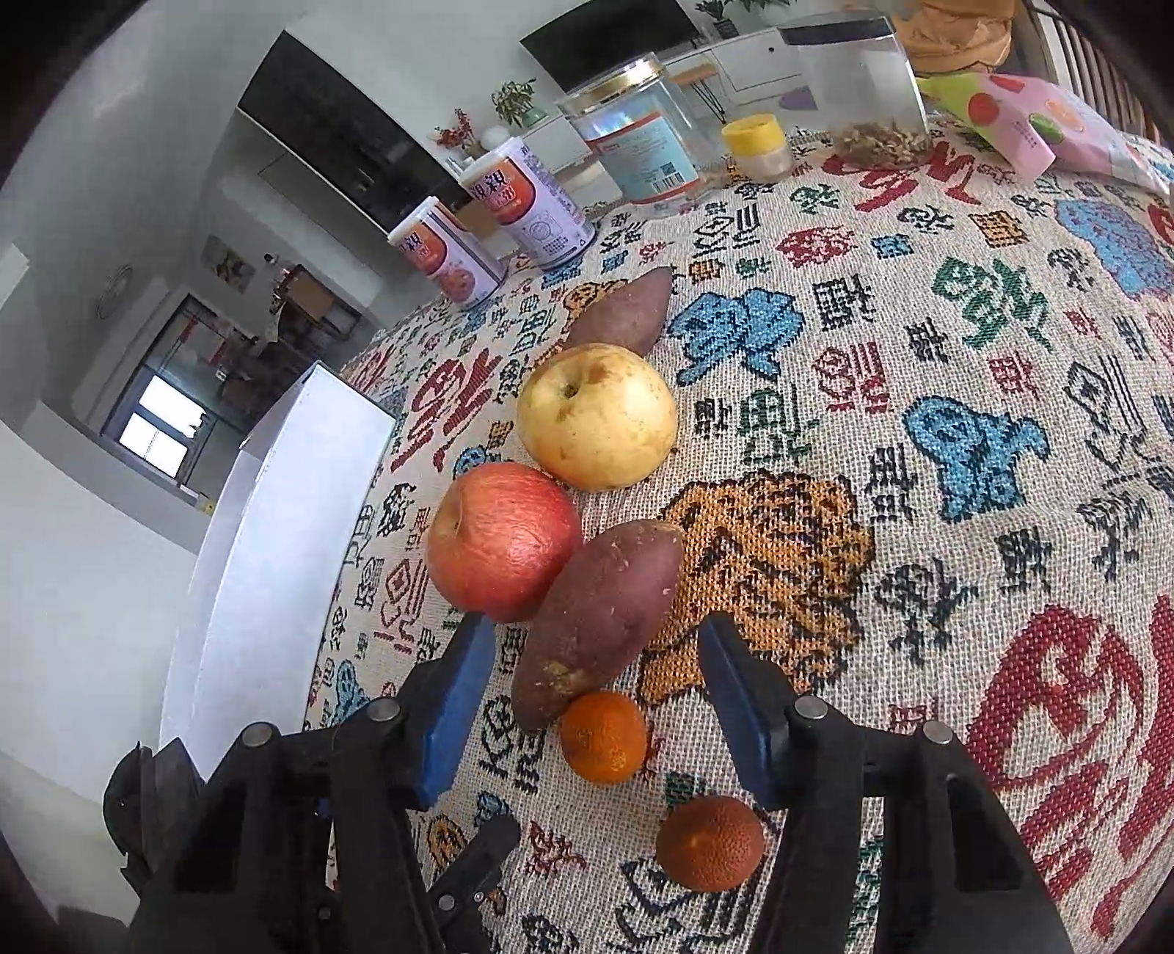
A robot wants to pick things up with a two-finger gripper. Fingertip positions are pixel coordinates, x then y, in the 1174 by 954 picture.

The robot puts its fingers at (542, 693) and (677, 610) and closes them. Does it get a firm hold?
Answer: No

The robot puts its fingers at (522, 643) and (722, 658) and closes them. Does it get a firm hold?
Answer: Yes

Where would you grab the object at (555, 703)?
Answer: [[517, 652], [702, 686]]

